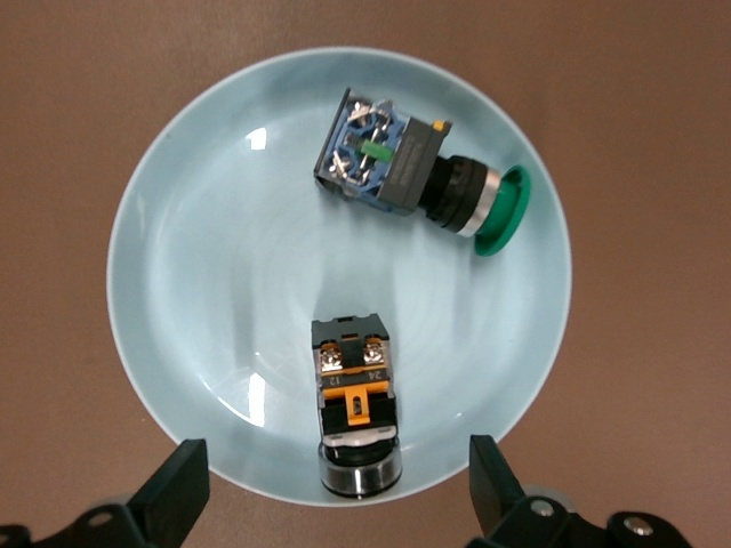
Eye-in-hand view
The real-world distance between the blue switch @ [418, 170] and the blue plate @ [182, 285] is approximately 11 cm.
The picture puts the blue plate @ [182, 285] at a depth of 18 cm.
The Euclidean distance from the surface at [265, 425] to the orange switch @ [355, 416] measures 5 cm.
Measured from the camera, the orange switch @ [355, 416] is 16 cm away.
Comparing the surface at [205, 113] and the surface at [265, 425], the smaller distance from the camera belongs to the surface at [205, 113].
